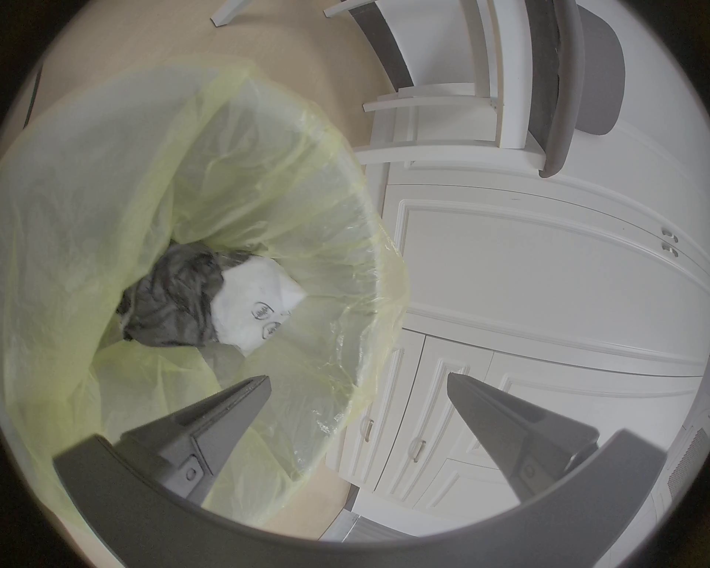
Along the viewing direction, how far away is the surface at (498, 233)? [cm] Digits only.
39.0
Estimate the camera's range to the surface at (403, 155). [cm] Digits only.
25.7
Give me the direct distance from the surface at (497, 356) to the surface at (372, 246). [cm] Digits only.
47.9
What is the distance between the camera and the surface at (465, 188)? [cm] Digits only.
41.9
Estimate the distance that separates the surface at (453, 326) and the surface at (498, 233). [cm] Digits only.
25.5
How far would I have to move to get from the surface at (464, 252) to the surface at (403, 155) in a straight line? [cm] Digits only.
28.9
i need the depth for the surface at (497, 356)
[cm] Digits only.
39.4
